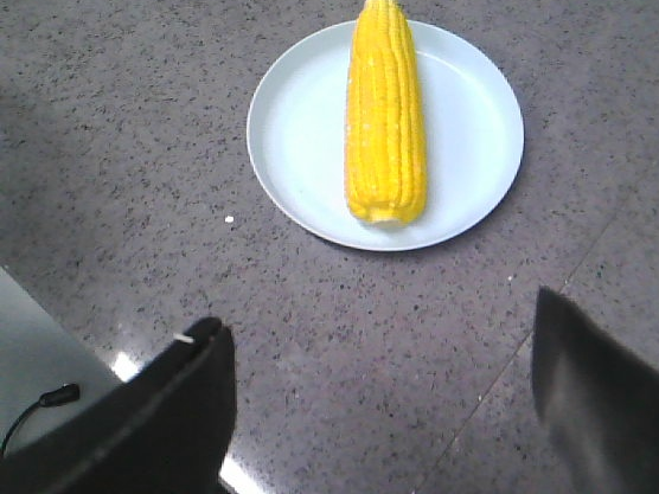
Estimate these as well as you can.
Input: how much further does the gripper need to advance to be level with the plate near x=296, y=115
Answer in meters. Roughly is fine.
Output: 0.31 meters
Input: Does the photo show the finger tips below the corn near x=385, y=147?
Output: yes
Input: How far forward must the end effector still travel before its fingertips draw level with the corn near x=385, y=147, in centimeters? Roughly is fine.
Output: 24 centimeters
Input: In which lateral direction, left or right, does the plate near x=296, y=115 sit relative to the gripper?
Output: left
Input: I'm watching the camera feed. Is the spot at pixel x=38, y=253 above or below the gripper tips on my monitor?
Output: above
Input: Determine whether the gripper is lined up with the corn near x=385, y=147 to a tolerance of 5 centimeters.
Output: yes
